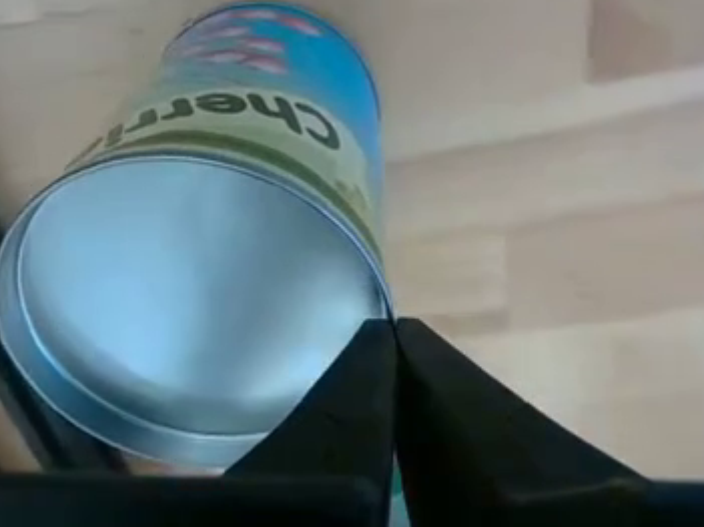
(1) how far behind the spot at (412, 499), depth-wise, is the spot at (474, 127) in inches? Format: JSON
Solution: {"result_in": 4.2}
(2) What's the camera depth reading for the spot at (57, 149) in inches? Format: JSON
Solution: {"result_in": 7.7}
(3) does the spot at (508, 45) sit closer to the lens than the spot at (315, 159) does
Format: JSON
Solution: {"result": false}
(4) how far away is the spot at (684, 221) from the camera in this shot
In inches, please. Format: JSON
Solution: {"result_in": 8.8}
